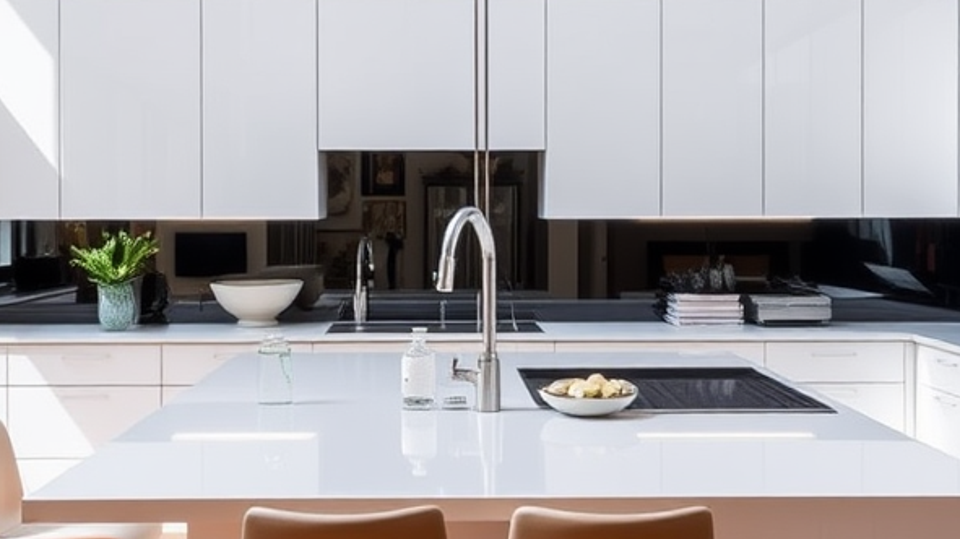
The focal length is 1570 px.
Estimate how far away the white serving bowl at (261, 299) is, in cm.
607.0
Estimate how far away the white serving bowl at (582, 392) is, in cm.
352.1
